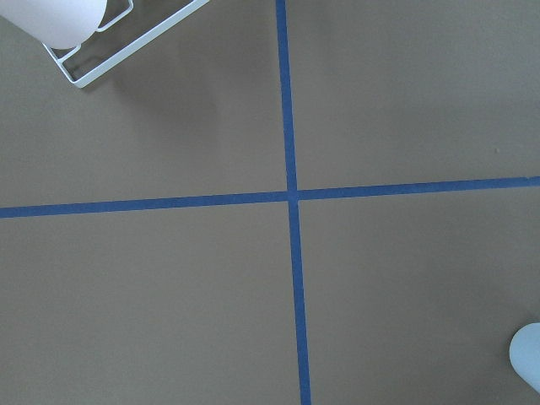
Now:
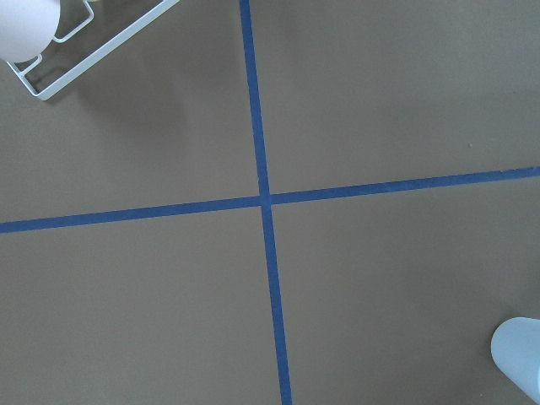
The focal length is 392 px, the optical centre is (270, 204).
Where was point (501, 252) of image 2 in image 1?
[524, 258]
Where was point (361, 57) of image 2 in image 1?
[393, 59]
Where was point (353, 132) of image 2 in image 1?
[383, 132]
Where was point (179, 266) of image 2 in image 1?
[205, 256]
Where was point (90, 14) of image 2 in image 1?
[130, 6]
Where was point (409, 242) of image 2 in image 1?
[433, 243]
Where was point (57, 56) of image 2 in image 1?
[95, 45]
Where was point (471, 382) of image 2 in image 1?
[488, 385]
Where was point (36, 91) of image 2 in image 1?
[73, 79]
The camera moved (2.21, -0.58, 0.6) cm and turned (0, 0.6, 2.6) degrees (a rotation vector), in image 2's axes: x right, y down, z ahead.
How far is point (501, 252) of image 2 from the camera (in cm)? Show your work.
Same point in image 1: (524, 258)
Lens distortion: small
Corrected for the turn = (524, 258) rotated by (0, -0.6, -2.6) degrees = (520, 246)
Shift in x = 520 - 501 = 19 px
Pixels from centre = 520 - 270 = 250 px
Depth = (focal length * move right - pixels from centre * move ahead) / shift = (392 * 2.21 - 250 * 0.6) / 19 = (866.32 - 150) / 19 = 716.32 / 19 = 37.7 cm
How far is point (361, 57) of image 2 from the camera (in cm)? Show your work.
Same point in image 1: (393, 59)
Lens distortion: small
Corrected for the turn = (393, 59) rotated by (0, -0.6, -2.6) degrees = (382, 54)
Shift in x = 382 - 361 = 21 px
Pixels from centre = 382 - 270 = 112 px
Depth = (focal length * move right - pixels from centre * move ahead) / shift = (392 * 2.21 - 112 * 0.6) / 21 = (866.32 - 67.2) / 21 = 799.12 / 21 = 38.1 cm
